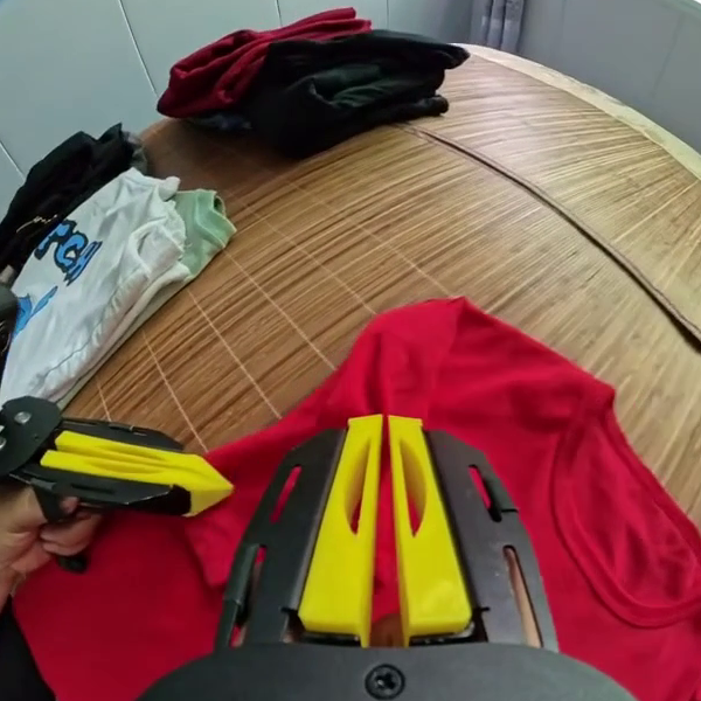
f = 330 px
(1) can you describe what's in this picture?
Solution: two black and yellow grippers are over a red shirt spread on a slatted brown surface, with piles of folded clothes behind it.
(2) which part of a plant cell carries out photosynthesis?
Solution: the chloroplast
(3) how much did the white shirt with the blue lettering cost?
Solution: i can't tell what it cost from a photo.
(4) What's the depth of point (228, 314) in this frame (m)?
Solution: Its depth is about 0.296 m.
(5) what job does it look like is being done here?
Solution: folding clothes
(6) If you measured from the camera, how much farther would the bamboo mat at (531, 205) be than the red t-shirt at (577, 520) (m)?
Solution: Around 0.168 m, I think.
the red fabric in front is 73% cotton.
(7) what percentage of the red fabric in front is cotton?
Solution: 73%
